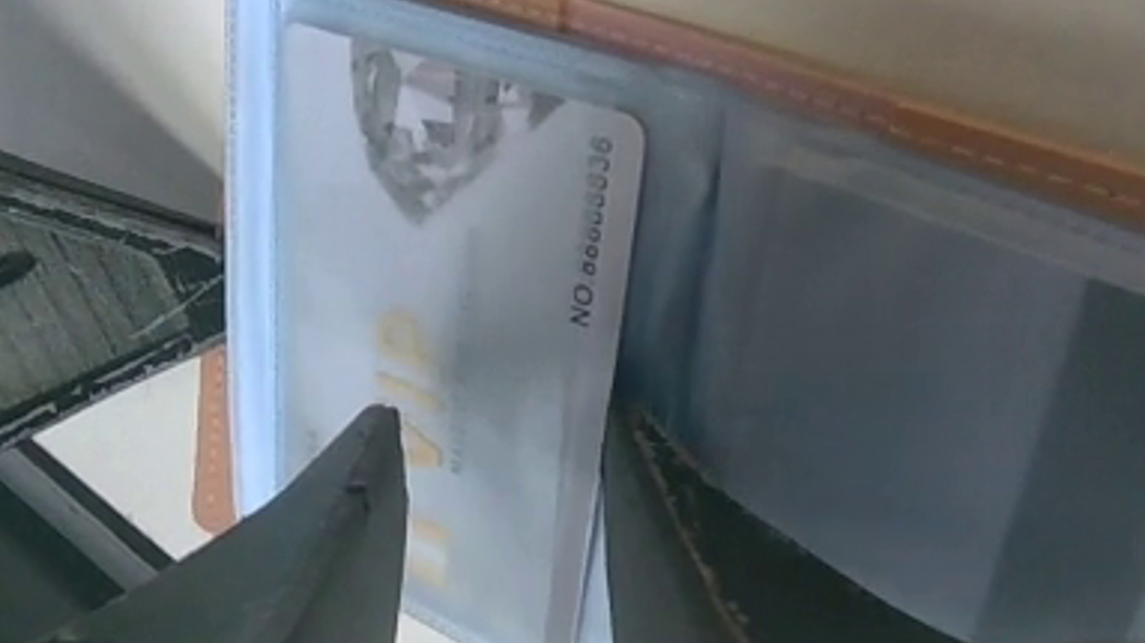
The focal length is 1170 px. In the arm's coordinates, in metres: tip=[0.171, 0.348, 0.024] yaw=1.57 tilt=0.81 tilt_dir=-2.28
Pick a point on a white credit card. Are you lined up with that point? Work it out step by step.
White credit card: pixel (461, 201)
Spot straight below the gripper: (537, 408)
Offset right in the picture ≈ -0.012 m
Offset up in the picture ≈ 0.026 m
Picture right, in the arm's axes = (cos(yaw), sin(yaw)) = (cos(1.57), sin(1.57)) = (0.001, 1.000)
Picture up, in the arm's axes = (-sin(yaw), cos(yaw)) = (-1.000, 0.001)
Move = offset right * picture right + offset up * picture up = -0.012 * (0.001, 1.000) + 0.026 * (-1.000, 0.001) = (-0.026, -0.012) m
Goal = tip + move = (0.171, 0.348) + (-0.026, -0.012) = (0.145, 0.336) m
Distance to move = sqrt((-0.026)^2 + (-0.012)^2) = 0.029 m
Lined up (within 0.02 m)? 0.029 >= 0.02, so no
